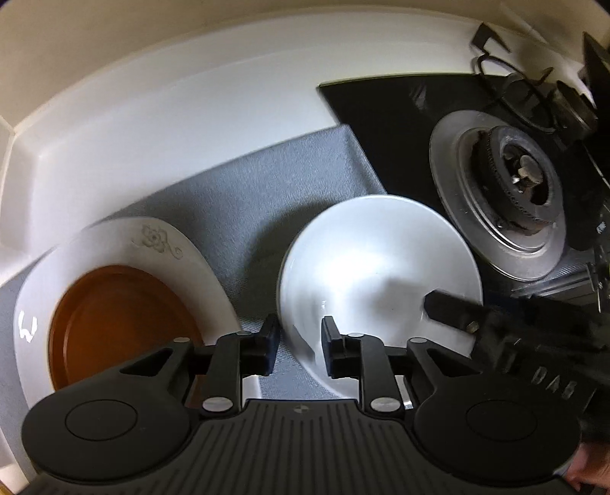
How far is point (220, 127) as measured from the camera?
246 millimetres

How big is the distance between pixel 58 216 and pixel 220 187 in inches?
7.40

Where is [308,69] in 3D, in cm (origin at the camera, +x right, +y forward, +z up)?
(0.8, 27.2, 20.9)

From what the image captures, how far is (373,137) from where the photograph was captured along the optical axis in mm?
247

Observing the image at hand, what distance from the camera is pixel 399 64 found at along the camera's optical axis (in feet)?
0.932

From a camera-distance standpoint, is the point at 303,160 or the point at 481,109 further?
the point at 481,109

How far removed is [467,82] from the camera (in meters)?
0.286

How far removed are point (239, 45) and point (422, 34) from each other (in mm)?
261

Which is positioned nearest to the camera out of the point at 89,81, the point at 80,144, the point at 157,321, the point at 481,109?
the point at 157,321

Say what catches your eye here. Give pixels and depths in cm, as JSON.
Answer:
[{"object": "white plate", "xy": [191, 259], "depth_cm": 17.4}, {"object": "grey mat", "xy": [267, 198], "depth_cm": 21.8}, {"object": "stove burner", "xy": [515, 183], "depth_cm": 21.0}, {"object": "white bowl", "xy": [378, 267], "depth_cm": 17.4}, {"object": "brown plate", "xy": [126, 324], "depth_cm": 17.3}]

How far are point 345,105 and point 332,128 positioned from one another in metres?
0.045

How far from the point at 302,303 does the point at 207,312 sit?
0.212ft

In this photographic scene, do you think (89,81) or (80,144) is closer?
(89,81)

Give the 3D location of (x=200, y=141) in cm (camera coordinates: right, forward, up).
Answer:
(-9.4, 24.1, 10.8)

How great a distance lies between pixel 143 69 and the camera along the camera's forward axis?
22.7 centimetres

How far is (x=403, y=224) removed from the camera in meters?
0.158

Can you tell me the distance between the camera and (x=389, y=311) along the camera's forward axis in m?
0.175

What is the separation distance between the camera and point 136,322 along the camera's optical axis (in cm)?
17.3
